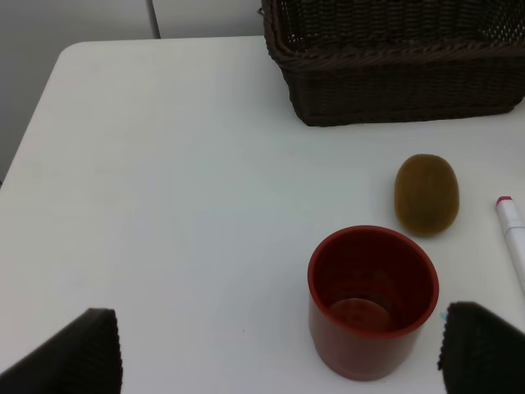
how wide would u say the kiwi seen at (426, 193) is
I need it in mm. 55 millimeters or so.
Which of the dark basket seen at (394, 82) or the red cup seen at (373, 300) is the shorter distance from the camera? That would be the red cup.
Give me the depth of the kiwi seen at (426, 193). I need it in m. Roughly 0.439 meters from the viewpoint.
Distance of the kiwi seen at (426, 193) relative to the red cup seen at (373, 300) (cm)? My estimate is 11.0 centimeters.
